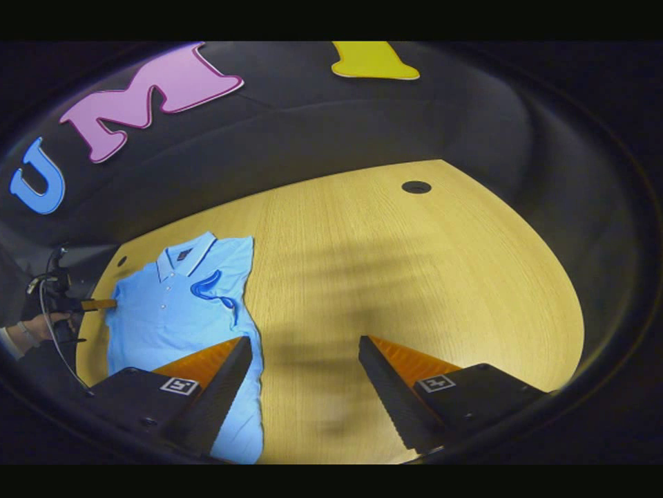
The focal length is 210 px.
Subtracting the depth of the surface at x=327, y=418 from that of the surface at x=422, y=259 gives 12.1 centimeters.
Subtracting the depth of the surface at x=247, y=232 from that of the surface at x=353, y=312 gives -14.0 centimeters.
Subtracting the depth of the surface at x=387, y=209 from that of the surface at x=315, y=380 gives -16.9 centimeters.
